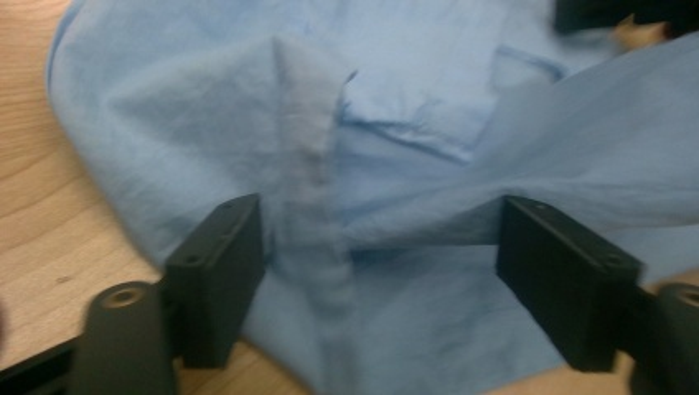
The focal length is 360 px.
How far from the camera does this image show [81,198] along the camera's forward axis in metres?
0.098

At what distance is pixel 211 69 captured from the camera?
100 mm

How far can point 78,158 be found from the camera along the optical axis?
94 mm

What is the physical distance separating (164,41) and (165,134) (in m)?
0.030

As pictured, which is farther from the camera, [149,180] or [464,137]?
[464,137]

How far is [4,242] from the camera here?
8.7 centimetres

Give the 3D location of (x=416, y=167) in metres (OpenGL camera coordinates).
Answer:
(0.023, 0.011, -0.123)

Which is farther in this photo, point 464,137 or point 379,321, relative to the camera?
point 464,137

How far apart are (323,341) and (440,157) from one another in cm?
7.6

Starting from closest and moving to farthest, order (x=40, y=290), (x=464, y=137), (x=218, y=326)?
(x=218, y=326)
(x=40, y=290)
(x=464, y=137)

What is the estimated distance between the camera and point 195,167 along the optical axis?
0.095 metres

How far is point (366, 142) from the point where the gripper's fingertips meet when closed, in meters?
0.026

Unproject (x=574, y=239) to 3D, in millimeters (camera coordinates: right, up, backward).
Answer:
(46, -9, -73)

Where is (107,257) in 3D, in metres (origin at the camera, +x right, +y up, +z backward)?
(-0.064, -0.016, -0.095)

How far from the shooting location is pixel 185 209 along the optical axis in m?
0.089

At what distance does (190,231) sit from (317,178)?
0.114 ft

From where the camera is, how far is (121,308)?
0.191ft

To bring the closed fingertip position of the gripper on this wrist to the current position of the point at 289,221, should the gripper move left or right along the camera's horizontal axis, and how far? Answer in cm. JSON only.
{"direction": "left", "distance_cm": 2.6}

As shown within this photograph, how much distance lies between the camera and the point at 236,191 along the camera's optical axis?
97mm

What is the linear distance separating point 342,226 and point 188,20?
0.261 feet

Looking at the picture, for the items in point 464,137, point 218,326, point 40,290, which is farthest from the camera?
point 464,137

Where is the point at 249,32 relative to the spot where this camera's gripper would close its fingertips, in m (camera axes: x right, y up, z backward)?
(-0.044, 0.064, -0.009)

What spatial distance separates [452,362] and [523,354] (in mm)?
27

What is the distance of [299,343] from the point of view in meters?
0.087

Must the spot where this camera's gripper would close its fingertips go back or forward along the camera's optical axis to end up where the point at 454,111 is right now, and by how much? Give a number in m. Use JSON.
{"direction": "forward", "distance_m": 0.024}

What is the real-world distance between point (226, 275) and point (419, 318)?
5.8 cm
